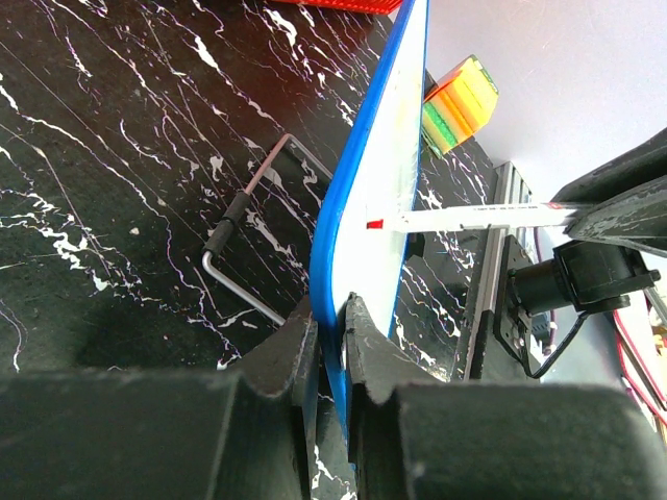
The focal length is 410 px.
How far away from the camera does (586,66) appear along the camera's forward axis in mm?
601

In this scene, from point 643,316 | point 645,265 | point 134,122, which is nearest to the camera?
point 134,122

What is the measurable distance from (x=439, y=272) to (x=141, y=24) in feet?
1.15

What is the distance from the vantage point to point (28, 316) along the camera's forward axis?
0.606 ft

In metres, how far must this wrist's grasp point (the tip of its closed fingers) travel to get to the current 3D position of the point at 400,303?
0.24

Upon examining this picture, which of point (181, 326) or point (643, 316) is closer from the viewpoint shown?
point (181, 326)

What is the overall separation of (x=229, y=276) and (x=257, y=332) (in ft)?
0.13

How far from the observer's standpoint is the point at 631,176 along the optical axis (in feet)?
0.57

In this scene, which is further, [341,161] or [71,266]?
[71,266]

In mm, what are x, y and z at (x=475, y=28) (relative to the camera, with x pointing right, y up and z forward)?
(216, 345, 617)

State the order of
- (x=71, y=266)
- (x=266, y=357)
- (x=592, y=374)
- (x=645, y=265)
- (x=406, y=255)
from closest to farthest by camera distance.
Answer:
1. (x=266, y=357)
2. (x=71, y=266)
3. (x=406, y=255)
4. (x=645, y=265)
5. (x=592, y=374)

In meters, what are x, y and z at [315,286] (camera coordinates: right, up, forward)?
(-0.005, -0.009, 0.109)

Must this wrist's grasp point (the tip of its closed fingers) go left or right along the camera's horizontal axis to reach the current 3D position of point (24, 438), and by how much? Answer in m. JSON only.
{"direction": "left", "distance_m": 0.022}

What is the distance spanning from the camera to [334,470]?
26.8 centimetres

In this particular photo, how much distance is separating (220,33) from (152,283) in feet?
0.76

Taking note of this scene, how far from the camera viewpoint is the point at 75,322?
196mm

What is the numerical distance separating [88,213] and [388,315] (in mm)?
211

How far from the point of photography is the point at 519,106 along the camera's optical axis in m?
0.67

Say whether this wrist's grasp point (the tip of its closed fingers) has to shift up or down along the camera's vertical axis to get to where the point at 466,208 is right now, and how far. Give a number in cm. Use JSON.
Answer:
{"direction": "up", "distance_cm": 3.8}

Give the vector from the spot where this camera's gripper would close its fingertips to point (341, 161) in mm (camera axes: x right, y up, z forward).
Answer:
(4, 47, -27)

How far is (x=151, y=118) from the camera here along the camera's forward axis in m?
0.27

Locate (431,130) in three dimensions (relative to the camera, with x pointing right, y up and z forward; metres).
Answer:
(0.129, 0.164, 0.540)

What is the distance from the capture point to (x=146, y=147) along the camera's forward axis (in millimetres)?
255

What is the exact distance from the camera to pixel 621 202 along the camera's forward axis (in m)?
0.16

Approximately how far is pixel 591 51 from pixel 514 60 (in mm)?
104

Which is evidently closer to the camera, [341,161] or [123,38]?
[341,161]

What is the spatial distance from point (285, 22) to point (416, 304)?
0.31 m
